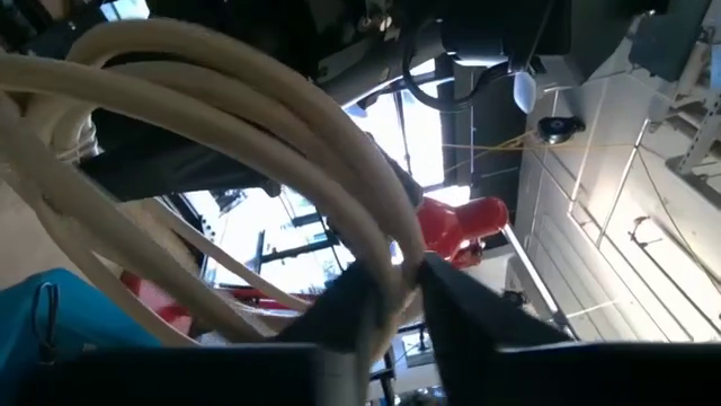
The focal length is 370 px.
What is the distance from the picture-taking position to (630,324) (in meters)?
3.625

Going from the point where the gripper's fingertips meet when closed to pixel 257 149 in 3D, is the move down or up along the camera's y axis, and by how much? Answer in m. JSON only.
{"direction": "up", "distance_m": 0.031}

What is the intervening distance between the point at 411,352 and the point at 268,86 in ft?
14.524

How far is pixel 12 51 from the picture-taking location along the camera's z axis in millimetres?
437

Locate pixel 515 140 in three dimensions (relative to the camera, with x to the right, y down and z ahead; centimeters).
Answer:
(172.0, -73.6, 425.1)

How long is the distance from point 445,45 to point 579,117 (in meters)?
4.137

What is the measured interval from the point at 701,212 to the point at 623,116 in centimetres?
97.4

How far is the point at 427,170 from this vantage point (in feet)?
14.523

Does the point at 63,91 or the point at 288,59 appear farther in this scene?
the point at 288,59

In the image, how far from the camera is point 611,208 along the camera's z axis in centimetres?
351.0

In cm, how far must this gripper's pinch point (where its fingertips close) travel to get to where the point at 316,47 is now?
9.7

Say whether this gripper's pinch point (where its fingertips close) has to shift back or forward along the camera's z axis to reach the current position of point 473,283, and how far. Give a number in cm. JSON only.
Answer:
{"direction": "back", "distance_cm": 2.7}

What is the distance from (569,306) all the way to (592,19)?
203.19 inches

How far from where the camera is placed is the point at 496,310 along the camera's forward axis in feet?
0.228

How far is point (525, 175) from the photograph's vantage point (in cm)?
472.6

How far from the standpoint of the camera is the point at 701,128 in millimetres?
2351

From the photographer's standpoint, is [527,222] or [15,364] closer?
[15,364]

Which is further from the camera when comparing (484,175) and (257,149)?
(484,175)

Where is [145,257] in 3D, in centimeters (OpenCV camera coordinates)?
(-5.0, 1.2, 8.2)

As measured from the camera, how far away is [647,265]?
3264 millimetres

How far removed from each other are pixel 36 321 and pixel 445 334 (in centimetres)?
42.3

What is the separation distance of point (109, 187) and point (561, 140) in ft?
14.007

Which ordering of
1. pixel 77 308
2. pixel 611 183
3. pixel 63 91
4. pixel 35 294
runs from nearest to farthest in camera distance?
pixel 63 91 → pixel 35 294 → pixel 77 308 → pixel 611 183

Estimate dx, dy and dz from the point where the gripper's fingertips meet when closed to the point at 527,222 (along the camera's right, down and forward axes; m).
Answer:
(2.162, 0.243, 4.846)

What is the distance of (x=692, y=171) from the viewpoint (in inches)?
102.21

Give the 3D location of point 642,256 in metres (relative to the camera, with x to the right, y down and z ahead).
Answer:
(2.503, 0.483, 3.295)

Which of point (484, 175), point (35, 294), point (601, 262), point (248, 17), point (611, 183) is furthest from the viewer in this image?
point (484, 175)
